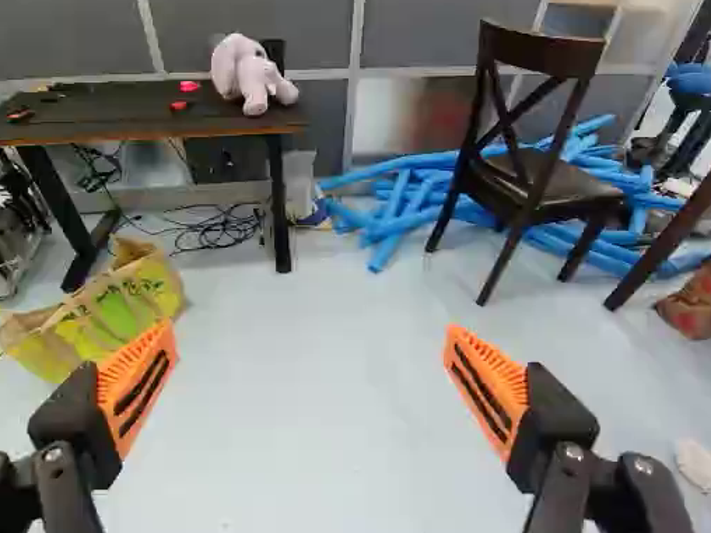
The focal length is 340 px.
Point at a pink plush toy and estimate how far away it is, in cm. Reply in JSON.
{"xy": [252, 74], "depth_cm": 105.2}
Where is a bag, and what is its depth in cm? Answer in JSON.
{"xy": [88, 326], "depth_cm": 99.3}
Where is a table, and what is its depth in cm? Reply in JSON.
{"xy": [116, 123], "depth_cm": 102.7}
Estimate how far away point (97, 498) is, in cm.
82.7
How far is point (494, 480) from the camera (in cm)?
86.1
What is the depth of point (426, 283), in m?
1.42
